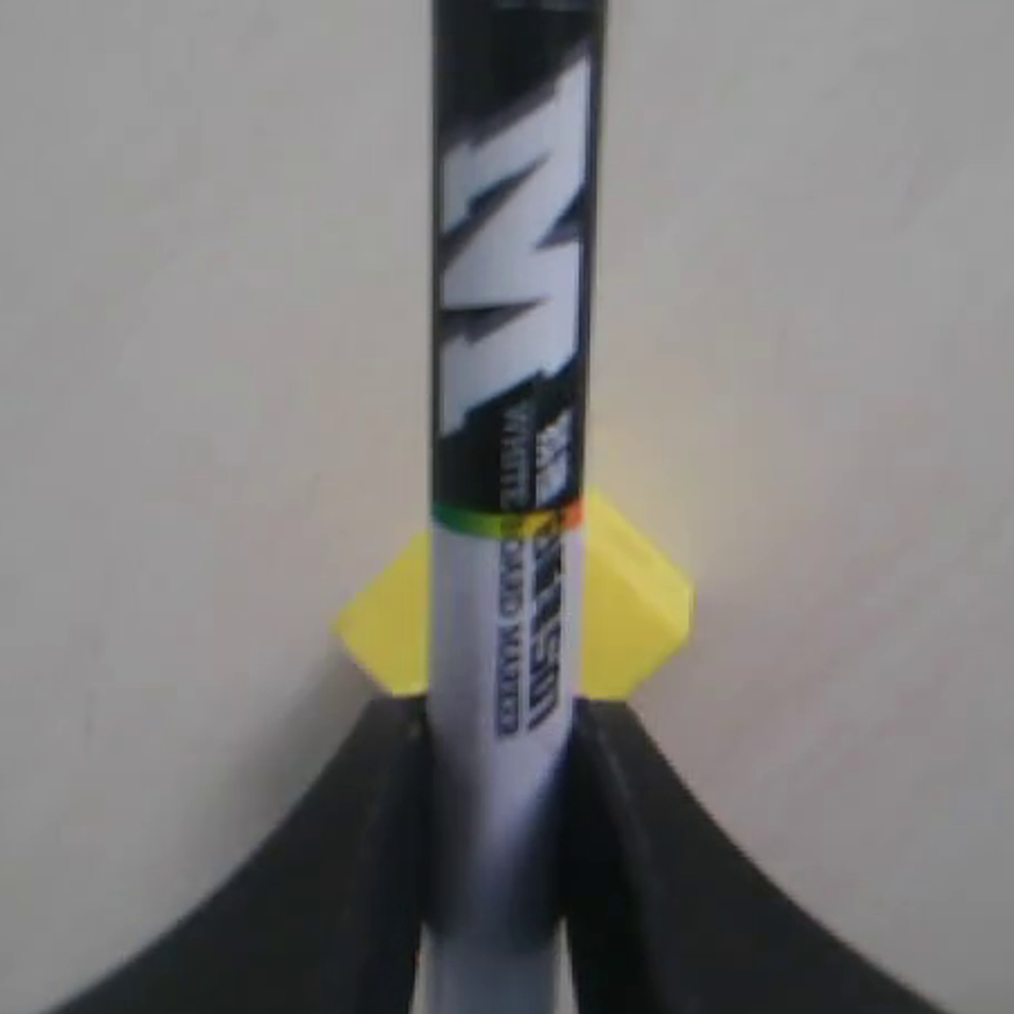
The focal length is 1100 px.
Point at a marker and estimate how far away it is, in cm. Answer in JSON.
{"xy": [512, 337], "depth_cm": 9.1}
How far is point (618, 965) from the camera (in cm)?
8.1
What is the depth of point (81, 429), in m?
0.34
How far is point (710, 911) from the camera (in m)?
0.08
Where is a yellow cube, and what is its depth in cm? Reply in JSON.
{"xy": [642, 609], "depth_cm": 24.6}
